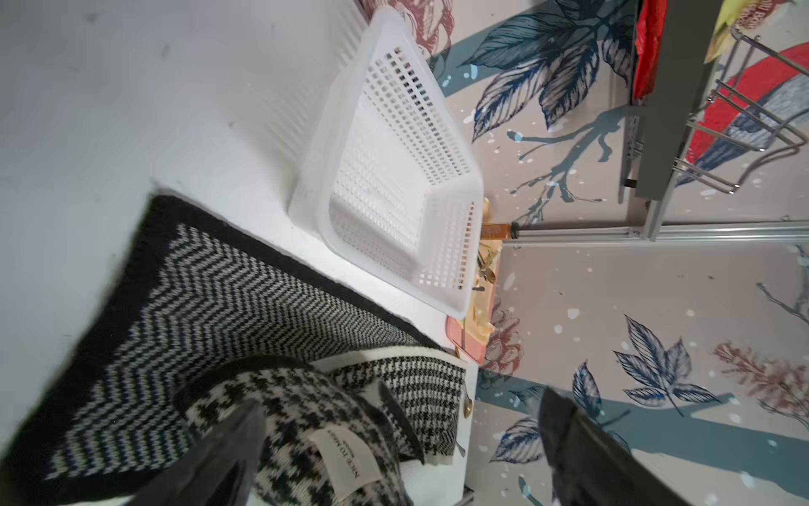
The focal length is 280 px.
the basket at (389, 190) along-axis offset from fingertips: 39.3 centimeters
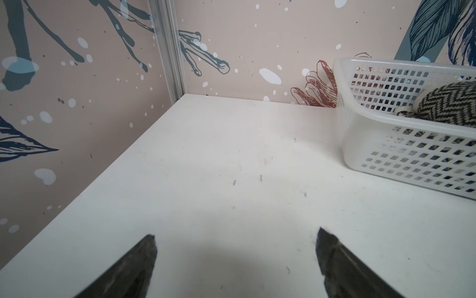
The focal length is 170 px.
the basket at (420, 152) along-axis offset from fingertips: 11.1 centimeters
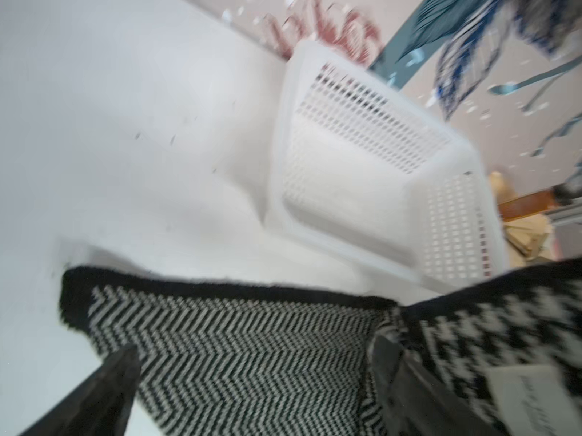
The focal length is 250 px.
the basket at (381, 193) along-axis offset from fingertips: 33.5 centimeters
